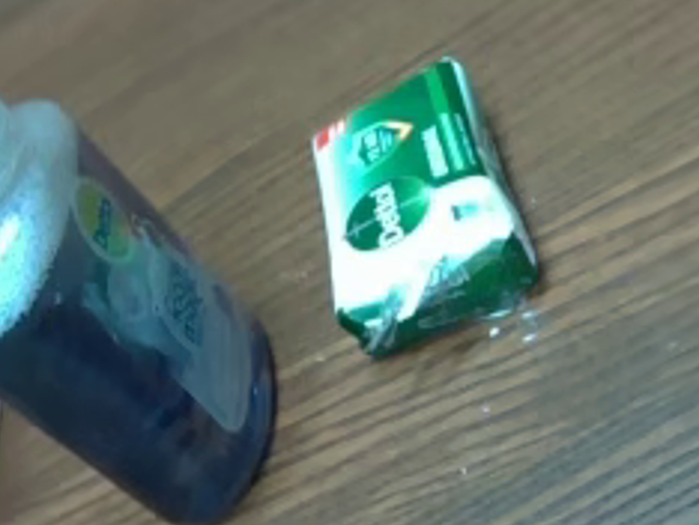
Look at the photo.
<question>Range to the green soap packet @ x=431, y=255 (cm)? No need to be exact. Use a full sentence.</question>
<answer>The z-distance from the camera to the green soap packet @ x=431, y=255 is 26 cm.</answer>
<question>What distance is the bottle @ x=61, y=302 from the camera at (cm)? No need to be exact. Use a full sentence.</question>
<answer>The bottle @ x=61, y=302 appears at a camera distance of 22 cm.</answer>
<question>Can I get the width of the green soap packet @ x=431, y=255 (cm)? No need to be exact. Use a full sentence.</question>
<answer>The physical width of the green soap packet @ x=431, y=255 comes out to 5 cm.</answer>
